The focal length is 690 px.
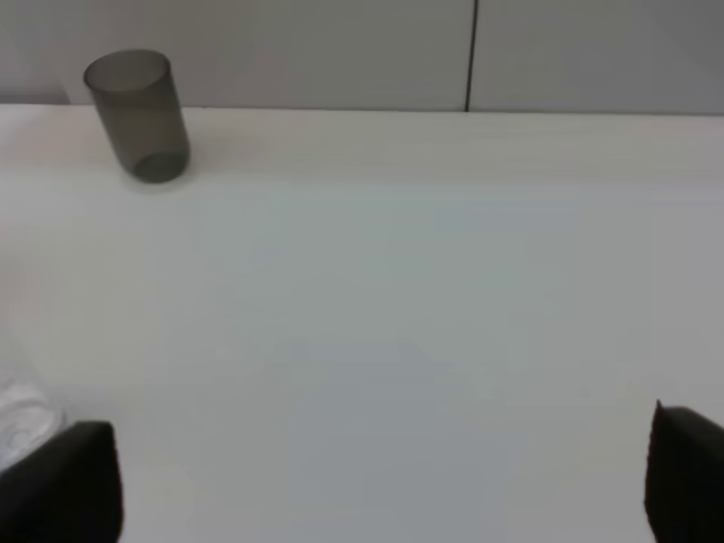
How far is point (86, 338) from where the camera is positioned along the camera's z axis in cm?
47.2

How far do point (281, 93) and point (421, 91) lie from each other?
0.137 metres

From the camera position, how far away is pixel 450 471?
40.7 centimetres

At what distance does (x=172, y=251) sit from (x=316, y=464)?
21.6cm

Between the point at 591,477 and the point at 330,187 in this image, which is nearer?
the point at 591,477

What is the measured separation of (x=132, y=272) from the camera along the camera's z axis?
0.518 m

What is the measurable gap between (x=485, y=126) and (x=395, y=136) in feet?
0.291

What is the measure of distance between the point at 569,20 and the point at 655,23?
0.075m

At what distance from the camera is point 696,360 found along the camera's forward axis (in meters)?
0.464

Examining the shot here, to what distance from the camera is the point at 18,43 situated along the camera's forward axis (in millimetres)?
660

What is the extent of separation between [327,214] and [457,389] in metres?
0.195

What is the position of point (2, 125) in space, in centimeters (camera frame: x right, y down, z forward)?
(-34.5, -14.1, 66.3)

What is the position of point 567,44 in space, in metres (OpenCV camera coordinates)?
(0.184, -0.207, 0.630)

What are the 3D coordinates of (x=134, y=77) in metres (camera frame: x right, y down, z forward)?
(-0.192, -0.163, 0.580)

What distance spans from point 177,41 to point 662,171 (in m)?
0.454

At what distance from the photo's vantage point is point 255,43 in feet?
2.105

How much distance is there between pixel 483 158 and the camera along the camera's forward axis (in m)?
0.624

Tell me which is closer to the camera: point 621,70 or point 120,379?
point 120,379

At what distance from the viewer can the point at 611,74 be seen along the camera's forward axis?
64.9 cm

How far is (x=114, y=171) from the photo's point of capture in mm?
610
